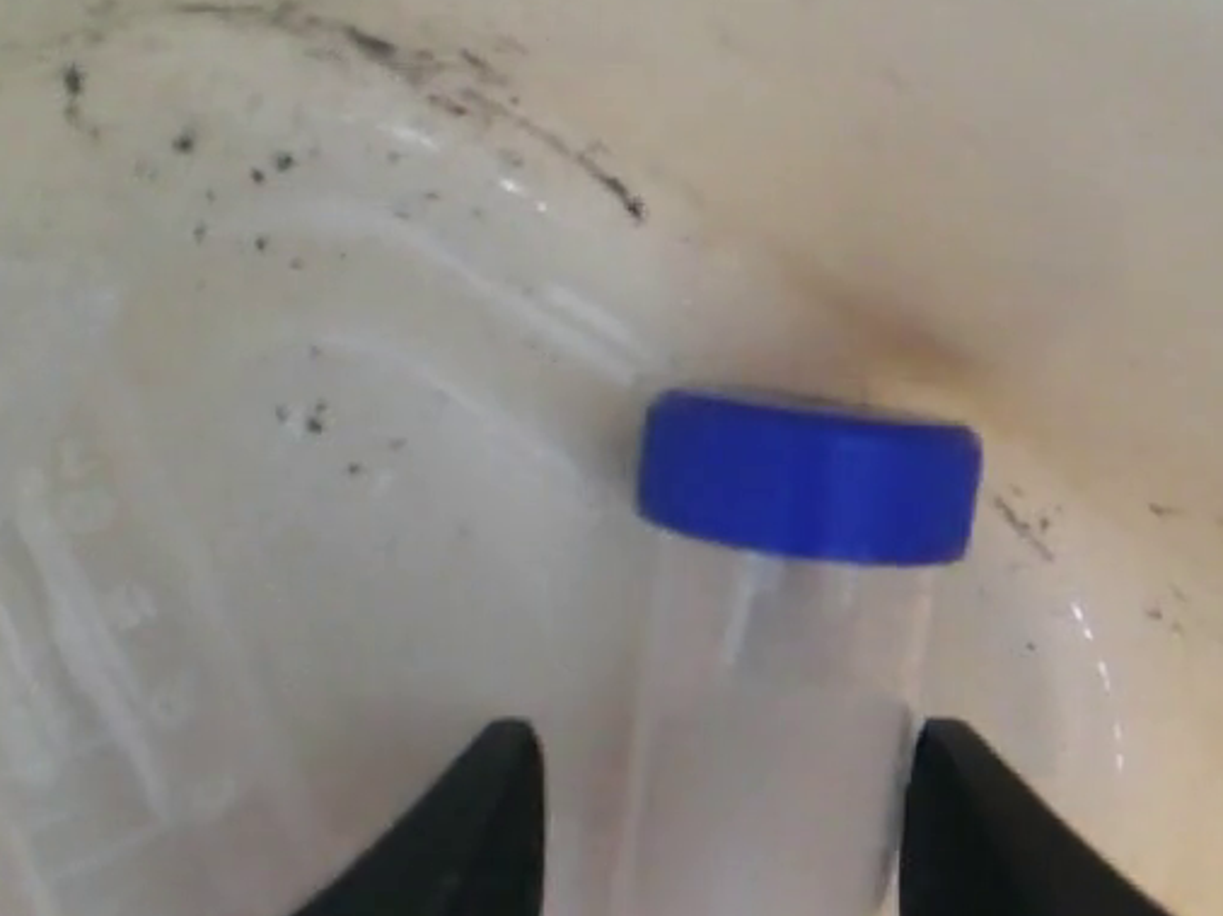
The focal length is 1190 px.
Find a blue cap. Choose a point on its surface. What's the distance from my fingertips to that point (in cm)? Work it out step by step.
Where the fingertips would meet: at (732, 810), depth: about 12.0 cm
Blue cap: at (808, 474), depth: about 10.7 cm
Ahead = object depth - fingertip depth = 10.7 - 12.0 = -1.3 cm
Right of the fingertips: about 0.7 cm
Down from the fingertips: about -3.4 cm
Distance = sqrt(ahead^2 + right^2 + down^2) = sqrt((-1.3)^2 + 0.7^2 + (-3.4)^2) = 3.7 cm
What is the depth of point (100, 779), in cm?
12.2
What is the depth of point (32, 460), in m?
0.12
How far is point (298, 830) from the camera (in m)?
0.13
